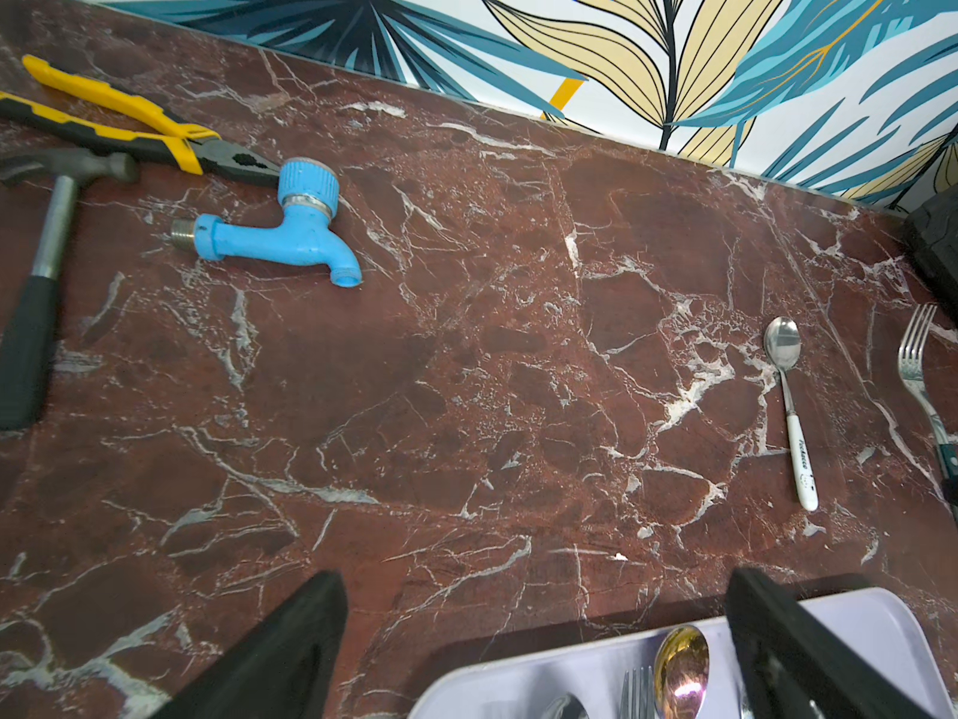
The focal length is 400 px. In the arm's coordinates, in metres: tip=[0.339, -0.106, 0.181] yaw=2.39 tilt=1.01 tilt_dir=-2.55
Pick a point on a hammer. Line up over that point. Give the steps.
Hammer: at (91, 168)
Spot straight below the gripper: (439, 591)
Error right in the image ≈ -0.246 m
Error up in the image ≈ 0.224 m
Image right, in the arm's axes = (cos(yaw), sin(yaw)) = (cos(2.39), sin(2.39)) = (-0.731, 0.683)
Image up, in the arm's axes = (-sin(yaw), cos(yaw)) = (-0.683, -0.731)
Move = error right × image right + error up × image up = -0.246 × (-0.731, 0.683) + 0.224 × (-0.683, -0.731) = (0.027, -0.332) m
Goal = tip + move = (0.339, -0.106) + (0.027, -0.332) = (0.366, -0.438) m
Distance to move = √(0.027² + (-0.332)²) = 0.333 m
Lined up before moving (within 0.02 m)? 0.333 ≥ 0.02, so no
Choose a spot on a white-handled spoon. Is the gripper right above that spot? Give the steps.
White-handled spoon: at (782, 335)
Spot straight below the gripper: (439, 591)
Error right in the image ≈ 0.318 m
Error up in the image ≈ 0.212 m
Image right, in the arm's axes = (cos(yaw), sin(yaw)) = (cos(2.39), sin(2.39)) = (-0.731, 0.683)
Image up, in the arm's axes = (-sin(yaw), cos(yaw)) = (-0.683, -0.731)
Move = error right × image right + error up × image up = 0.318 × (-0.731, 0.683) + 0.212 × (-0.683, -0.731) = (-0.377, 0.062) m
Goal = tip + move = (0.339, -0.106) + (-0.377, 0.062) = (-0.038, -0.044) m
Distance to move = √((-0.377)² + 0.062²) = 0.382 m
Lined up (within 0.02 m)? 0.382 ≥ 0.02, so no
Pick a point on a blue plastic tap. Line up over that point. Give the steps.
Blue plastic tap: at (303, 243)
Spot straight below the gripper: (439, 591)
Error right in the image ≈ -0.114 m
Error up in the image ≈ 0.193 m
Image right, in the arm's axes = (cos(yaw), sin(yaw)) = (cos(2.39), sin(2.39)) = (-0.731, 0.683)
Image up, in the arm's axes = (-sin(yaw), cos(yaw)) = (-0.683, -0.731)
Move = error right × image right + error up × image up = -0.114 × (-0.731, 0.683) + 0.193 × (-0.683, -0.731) = (-0.048, -0.219) m
Goal = tip + move = (0.339, -0.106) + (-0.048, -0.219) = (0.291, -0.325) m
Distance to move = √((-0.048)² + (-0.219)²) = 0.224 m
Lined up before moving (within 0.02 m)? 0.224 ≥ 0.02, so no
